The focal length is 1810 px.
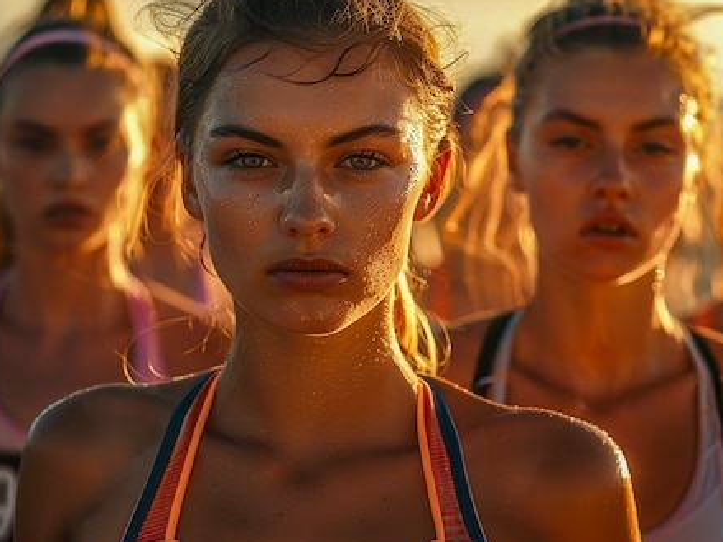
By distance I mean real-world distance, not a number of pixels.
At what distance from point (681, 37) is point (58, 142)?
72.2 inches

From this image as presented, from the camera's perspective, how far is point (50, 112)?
5.32 meters

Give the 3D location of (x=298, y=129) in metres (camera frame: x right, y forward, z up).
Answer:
(-0.10, 2.95, 0.23)

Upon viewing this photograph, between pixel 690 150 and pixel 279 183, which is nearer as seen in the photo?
pixel 279 183

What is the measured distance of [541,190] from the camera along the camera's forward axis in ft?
14.4

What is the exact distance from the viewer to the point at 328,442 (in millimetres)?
3094

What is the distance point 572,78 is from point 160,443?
1807 millimetres

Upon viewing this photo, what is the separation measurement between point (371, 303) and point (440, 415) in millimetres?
230

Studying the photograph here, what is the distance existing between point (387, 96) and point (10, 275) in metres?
2.61

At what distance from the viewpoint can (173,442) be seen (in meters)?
3.07

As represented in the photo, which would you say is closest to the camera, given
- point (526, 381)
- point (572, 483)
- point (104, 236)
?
point (572, 483)

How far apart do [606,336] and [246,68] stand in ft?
5.56

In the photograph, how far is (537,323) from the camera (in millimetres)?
4506

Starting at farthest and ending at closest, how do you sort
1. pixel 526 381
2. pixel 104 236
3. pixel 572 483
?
pixel 104 236 > pixel 526 381 > pixel 572 483

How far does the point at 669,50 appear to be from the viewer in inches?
180

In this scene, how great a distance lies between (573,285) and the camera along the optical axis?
14.7 ft

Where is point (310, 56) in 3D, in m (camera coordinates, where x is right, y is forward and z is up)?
(-0.08, 2.98, 0.35)

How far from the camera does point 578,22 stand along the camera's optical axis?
4659 mm

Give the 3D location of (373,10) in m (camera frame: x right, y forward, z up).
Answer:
(0.02, 3.07, 0.44)

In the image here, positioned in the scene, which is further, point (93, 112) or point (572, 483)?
point (93, 112)

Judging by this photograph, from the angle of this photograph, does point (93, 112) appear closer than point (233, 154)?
No

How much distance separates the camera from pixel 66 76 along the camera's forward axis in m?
5.41

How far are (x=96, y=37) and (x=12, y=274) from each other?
806 mm
